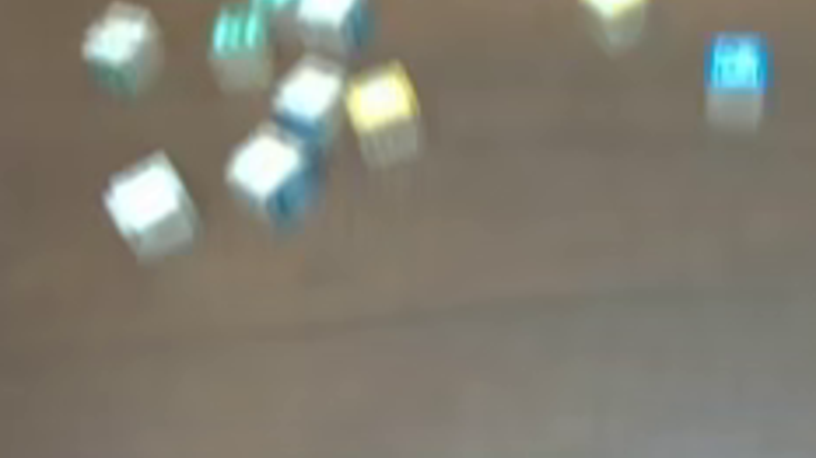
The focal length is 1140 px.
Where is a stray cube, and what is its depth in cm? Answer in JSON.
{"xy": [152, 211], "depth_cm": 57.0}
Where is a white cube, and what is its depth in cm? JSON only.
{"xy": [120, 47], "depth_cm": 65.3}
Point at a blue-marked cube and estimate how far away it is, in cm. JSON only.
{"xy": [737, 47], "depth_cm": 61.2}
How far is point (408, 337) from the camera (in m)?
0.538
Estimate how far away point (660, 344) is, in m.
0.523
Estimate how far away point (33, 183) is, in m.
0.627
